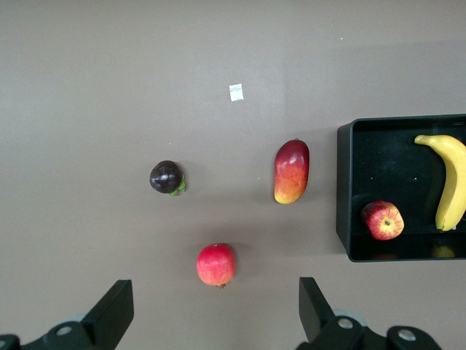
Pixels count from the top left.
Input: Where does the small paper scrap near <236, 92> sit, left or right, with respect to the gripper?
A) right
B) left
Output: A
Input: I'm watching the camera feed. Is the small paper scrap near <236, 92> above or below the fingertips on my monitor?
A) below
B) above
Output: B
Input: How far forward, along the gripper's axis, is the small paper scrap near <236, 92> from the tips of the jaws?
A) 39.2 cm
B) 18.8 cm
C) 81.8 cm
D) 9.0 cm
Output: A
